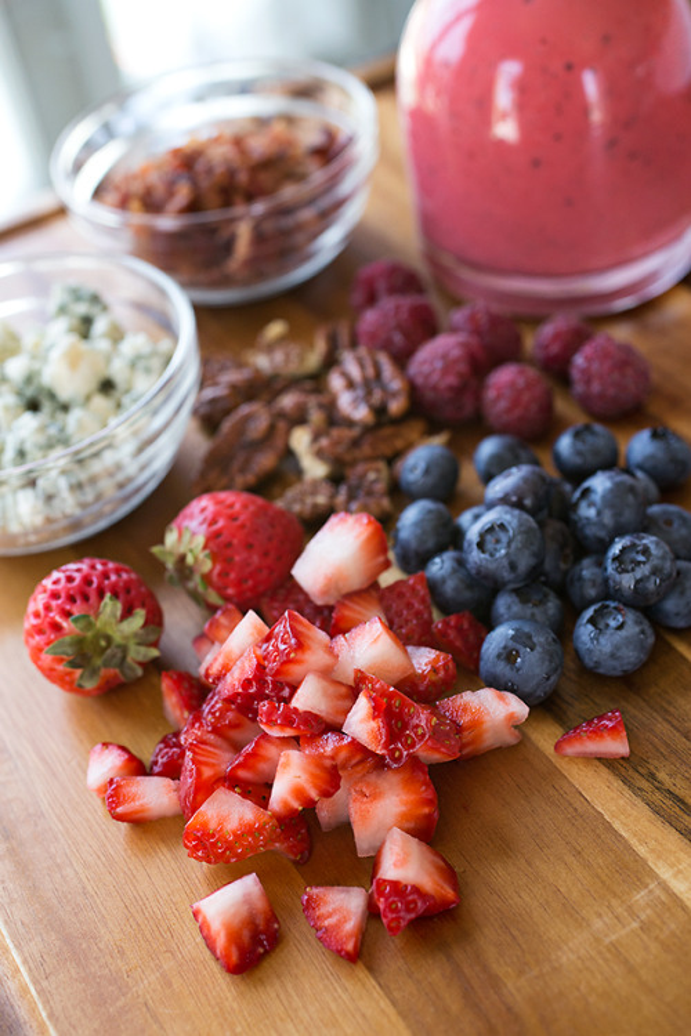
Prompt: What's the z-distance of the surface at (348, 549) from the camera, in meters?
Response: 0.347 meters

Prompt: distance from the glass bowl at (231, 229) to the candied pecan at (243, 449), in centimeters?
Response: 6.7 centimeters

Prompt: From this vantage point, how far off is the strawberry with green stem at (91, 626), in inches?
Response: 13.3 inches

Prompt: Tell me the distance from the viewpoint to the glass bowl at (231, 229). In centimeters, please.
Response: 42.9 centimeters

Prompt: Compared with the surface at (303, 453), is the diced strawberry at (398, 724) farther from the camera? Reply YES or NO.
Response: NO

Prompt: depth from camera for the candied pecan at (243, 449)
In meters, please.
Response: 0.401 meters

